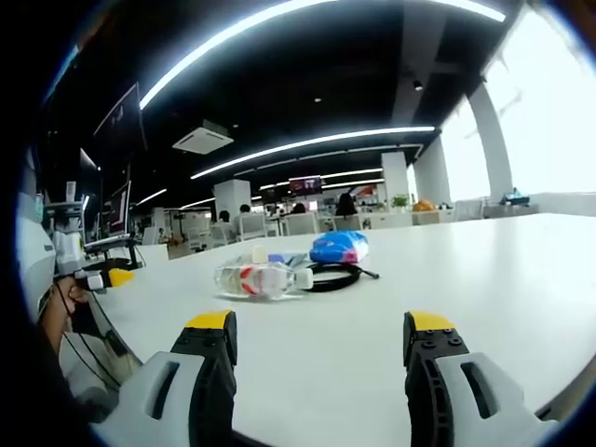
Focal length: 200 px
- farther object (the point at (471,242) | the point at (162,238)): The point at (162,238).
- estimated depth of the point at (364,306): 25 centimeters.
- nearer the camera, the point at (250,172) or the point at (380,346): The point at (380,346).
